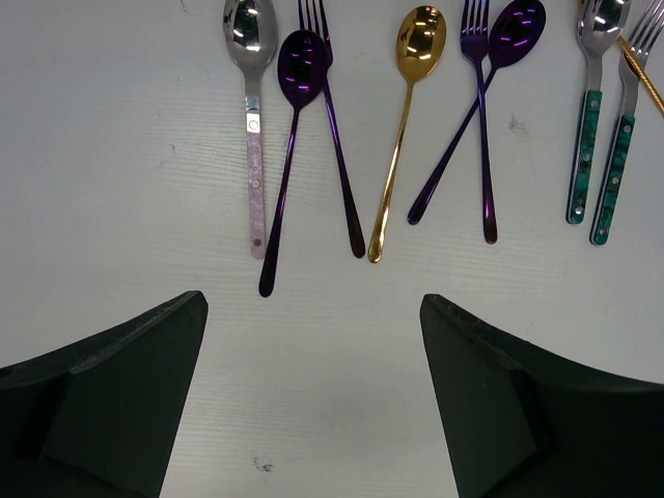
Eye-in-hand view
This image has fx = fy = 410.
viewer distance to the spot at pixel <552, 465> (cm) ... 6.6
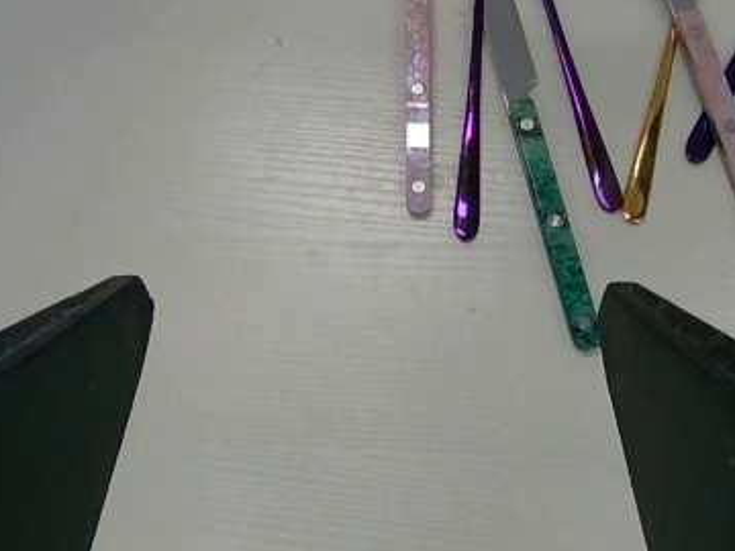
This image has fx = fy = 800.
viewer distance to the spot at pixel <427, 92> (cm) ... 36.3
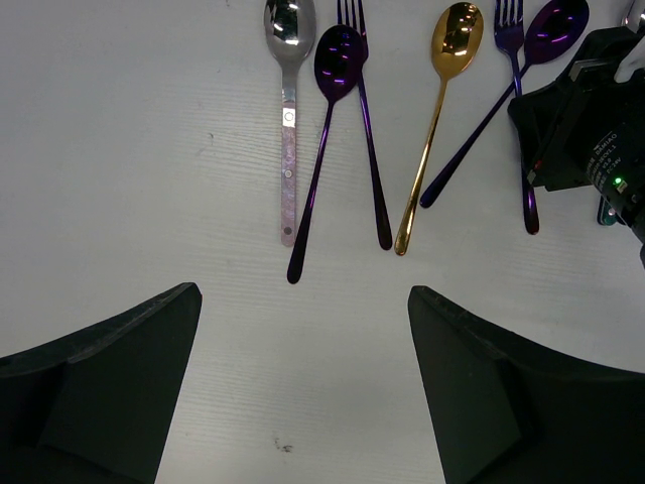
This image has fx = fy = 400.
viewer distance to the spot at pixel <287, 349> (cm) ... 32.8
